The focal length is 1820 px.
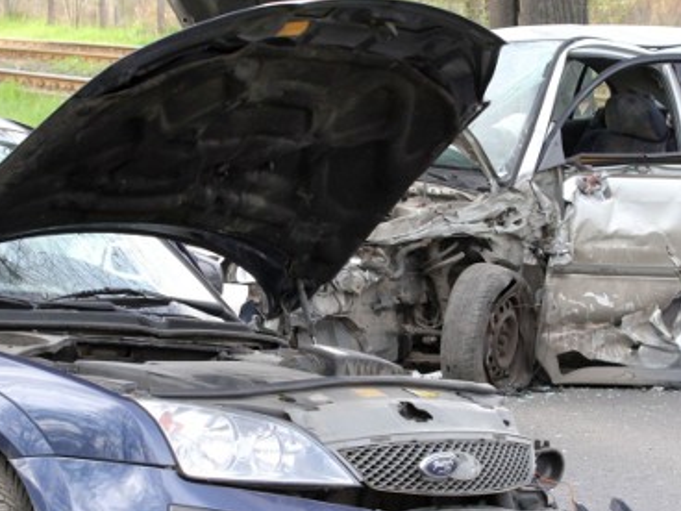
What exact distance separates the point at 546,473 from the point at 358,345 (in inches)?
154

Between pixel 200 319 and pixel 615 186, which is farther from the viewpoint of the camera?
pixel 615 186

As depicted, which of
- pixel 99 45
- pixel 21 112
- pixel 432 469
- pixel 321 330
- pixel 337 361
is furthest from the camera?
pixel 99 45

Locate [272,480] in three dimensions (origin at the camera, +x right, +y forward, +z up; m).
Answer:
(-0.16, 4.21, -0.52)

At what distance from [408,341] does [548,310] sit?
726 millimetres

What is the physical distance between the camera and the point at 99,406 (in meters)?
4.22

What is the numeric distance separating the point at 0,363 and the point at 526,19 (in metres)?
10.3

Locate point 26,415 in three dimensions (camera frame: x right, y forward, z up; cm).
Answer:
(-73, 423, -37)

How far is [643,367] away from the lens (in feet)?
29.9

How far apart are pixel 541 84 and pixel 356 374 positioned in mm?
4368

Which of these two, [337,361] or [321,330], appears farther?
[321,330]

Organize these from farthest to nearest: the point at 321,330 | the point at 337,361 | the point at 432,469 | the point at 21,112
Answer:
the point at 21,112 → the point at 321,330 → the point at 337,361 → the point at 432,469

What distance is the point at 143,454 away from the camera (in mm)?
4142

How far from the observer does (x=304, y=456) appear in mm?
4287

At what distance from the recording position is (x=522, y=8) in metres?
14.2

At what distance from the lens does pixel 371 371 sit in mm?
5609

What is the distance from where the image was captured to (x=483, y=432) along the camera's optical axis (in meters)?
4.71

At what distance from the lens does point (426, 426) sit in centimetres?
457

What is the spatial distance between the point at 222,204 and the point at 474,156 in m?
3.86

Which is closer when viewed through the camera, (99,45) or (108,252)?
(108,252)

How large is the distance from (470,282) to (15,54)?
22.9 metres

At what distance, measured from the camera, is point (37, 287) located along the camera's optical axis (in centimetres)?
538

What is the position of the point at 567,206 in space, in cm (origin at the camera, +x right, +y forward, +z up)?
(114, 913, 25)
